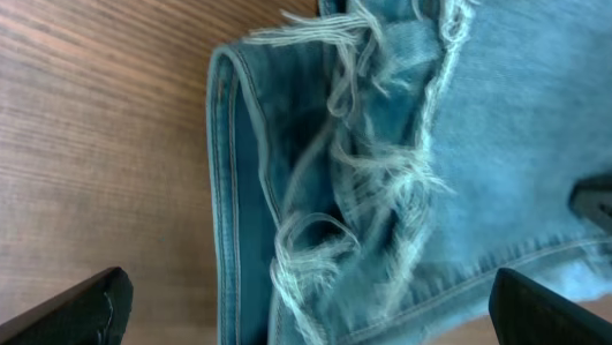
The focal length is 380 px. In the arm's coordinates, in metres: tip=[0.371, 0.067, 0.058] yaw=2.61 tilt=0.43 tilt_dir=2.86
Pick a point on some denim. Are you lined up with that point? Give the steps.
Denim: at (418, 113)
Spot straight below the gripper: (246, 188)
Gap right in the picture ≈ 0.076 m
Gap up in the picture ≈ 0.025 m
Picture right, in the arm's axes = (cos(yaw), sin(yaw)) = (cos(2.61), sin(2.61)) = (-0.862, 0.507)
Picture up, in the arm's axes = (-sin(yaw), cos(yaw)) = (-0.507, -0.862)
Move = gap right * picture right + gap up * picture up = 0.076 * (-0.862, 0.507) + 0.025 * (-0.507, -0.862) = (-0.078, 0.017) m
Goal = tip + move = (0.371, 0.067) + (-0.078, 0.017) = (0.293, 0.084) m
Distance to move = sqrt((-0.078)^2 + 0.017^2) = 0.080 m
Lined up (within 0.02 m)? 0.080 >= 0.02, so no
